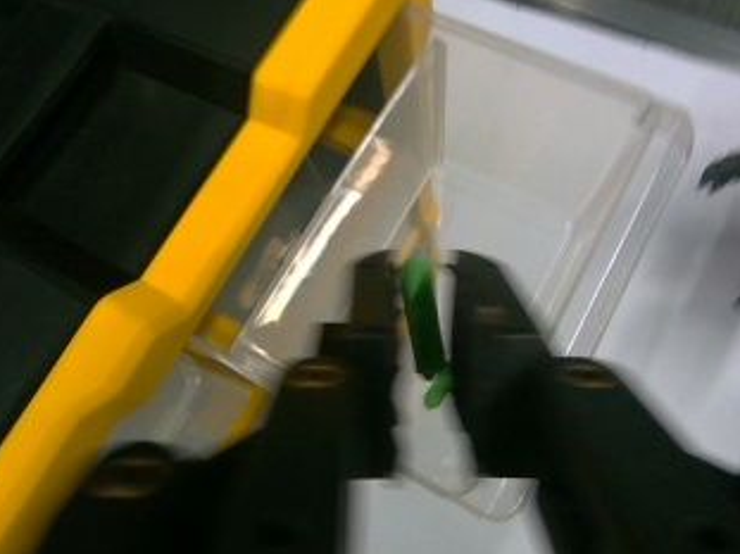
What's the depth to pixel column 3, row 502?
108 millimetres or so.
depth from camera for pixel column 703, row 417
Estimated at 375 millimetres.
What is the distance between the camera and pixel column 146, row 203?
Around 133 millimetres.
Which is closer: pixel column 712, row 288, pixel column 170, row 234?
Should be pixel column 170, row 234.
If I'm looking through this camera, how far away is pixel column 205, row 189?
Looks like 132 millimetres.
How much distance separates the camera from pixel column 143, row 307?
Close to 119 millimetres.
